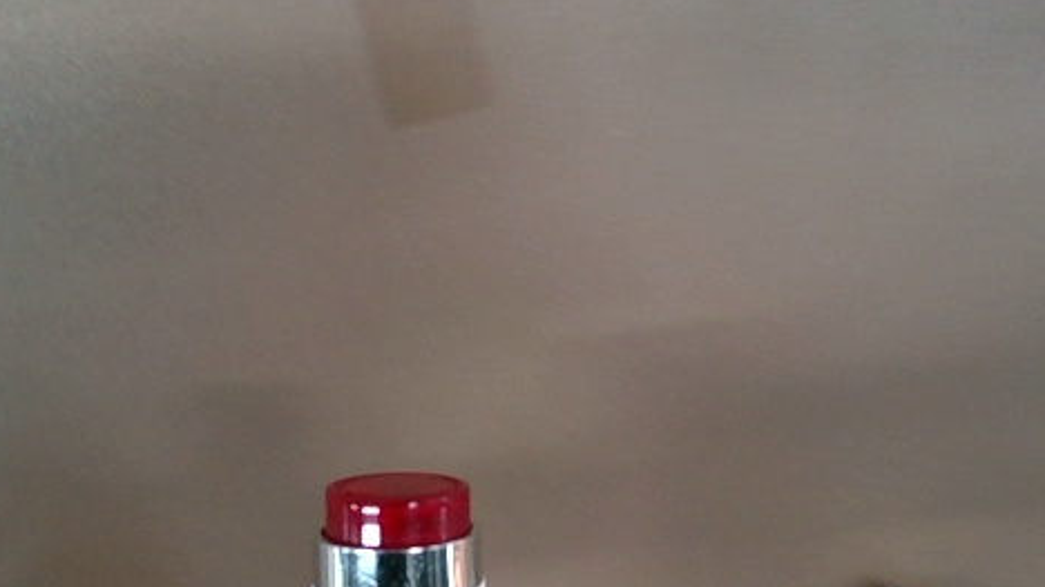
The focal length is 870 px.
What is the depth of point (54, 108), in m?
0.19
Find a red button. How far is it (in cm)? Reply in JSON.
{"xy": [403, 509], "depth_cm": 13.5}
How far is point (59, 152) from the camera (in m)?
0.19
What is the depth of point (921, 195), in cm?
19.3
